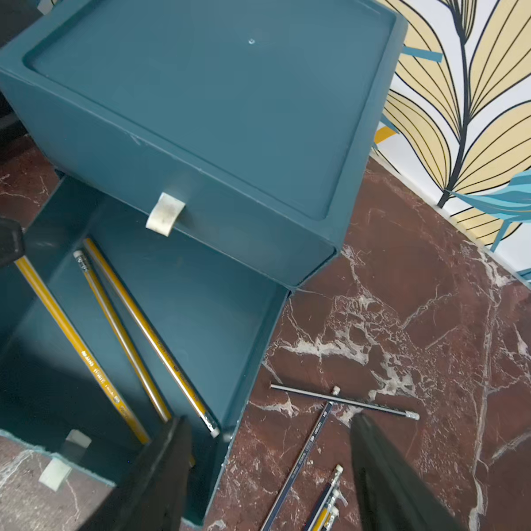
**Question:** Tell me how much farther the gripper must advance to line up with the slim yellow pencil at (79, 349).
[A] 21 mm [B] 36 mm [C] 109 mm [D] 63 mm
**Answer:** C

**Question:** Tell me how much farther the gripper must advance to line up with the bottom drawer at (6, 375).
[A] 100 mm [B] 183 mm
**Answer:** A

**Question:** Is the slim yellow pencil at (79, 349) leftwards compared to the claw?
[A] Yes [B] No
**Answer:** A

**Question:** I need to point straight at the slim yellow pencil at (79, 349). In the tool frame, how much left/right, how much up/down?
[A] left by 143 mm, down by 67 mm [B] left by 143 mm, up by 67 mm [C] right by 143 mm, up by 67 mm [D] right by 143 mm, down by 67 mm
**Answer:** A

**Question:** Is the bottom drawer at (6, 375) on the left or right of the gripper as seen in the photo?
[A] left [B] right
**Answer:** A

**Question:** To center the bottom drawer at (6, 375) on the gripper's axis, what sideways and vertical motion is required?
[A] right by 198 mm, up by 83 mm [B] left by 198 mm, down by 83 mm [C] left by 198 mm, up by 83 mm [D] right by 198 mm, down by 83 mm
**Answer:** B

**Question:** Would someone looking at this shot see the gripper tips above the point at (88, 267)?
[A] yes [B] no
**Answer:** B

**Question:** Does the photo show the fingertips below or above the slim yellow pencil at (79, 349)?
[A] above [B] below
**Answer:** B

